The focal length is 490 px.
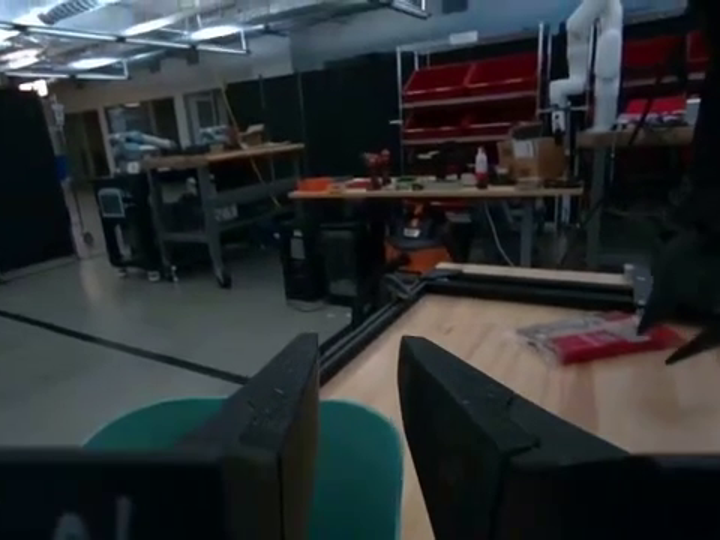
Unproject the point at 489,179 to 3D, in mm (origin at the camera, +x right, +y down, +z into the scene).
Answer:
(750, -530, 2905)

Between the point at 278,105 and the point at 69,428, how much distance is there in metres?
3.662

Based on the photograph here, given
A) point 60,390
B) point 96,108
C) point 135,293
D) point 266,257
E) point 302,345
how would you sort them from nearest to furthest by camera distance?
point 302,345
point 60,390
point 135,293
point 266,257
point 96,108

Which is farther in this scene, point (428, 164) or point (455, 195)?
point (428, 164)

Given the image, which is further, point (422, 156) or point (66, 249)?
point (66, 249)

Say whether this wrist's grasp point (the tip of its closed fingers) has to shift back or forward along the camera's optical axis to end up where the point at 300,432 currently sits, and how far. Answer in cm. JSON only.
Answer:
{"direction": "back", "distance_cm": 3.8}

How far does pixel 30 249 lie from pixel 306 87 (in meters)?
3.185

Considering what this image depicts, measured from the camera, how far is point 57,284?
13.446 feet

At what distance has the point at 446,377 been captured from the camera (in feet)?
0.268

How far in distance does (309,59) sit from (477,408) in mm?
5557

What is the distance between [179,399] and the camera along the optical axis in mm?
318

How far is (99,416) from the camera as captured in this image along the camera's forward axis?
2.066 metres

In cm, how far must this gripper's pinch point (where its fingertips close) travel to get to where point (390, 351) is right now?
52.8

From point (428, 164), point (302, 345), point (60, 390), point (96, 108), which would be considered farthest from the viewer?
point (96, 108)

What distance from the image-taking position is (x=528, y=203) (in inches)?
111.62

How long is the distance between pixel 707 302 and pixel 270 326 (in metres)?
2.665

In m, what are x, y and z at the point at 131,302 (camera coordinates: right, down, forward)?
(-1.726, 0.243, 3.526)

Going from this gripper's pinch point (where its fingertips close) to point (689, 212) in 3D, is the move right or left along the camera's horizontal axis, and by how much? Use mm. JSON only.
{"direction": "right", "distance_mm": 288}

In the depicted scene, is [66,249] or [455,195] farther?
[66,249]

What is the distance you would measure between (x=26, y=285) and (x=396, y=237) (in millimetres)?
3437

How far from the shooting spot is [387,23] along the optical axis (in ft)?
15.881

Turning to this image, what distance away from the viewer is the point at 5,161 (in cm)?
436.1

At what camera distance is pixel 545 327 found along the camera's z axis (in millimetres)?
650

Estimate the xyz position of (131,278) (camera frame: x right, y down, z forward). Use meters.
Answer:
(-2.004, 0.071, 4.097)

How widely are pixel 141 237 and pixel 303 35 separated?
2814 millimetres

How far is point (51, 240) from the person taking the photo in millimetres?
4768

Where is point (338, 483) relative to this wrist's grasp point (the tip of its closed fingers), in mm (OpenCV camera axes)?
(-15, 114, 192)
